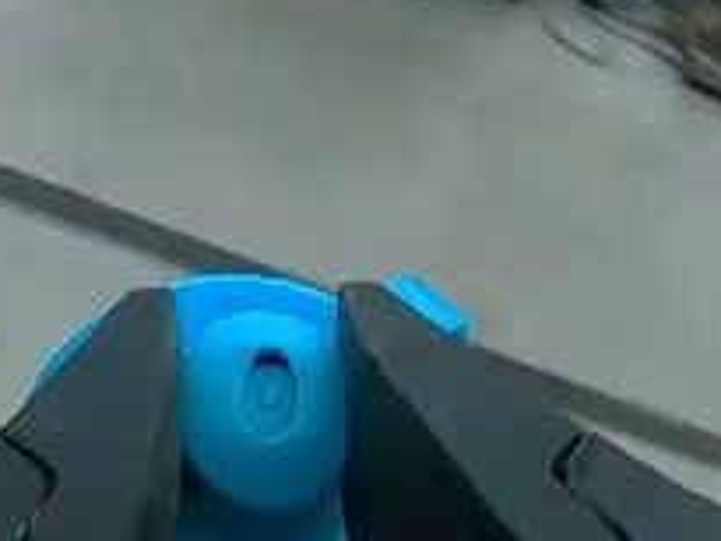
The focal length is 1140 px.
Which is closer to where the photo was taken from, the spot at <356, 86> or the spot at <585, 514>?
Should be the spot at <585, 514>.
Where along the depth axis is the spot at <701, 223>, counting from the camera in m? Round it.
Looks like 2.4 m.
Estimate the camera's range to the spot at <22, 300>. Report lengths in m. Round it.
About 1.7 m from the camera.
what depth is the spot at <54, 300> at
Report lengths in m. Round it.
About 1.7 m.
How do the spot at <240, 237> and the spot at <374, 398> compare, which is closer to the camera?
The closer one is the spot at <374, 398>.
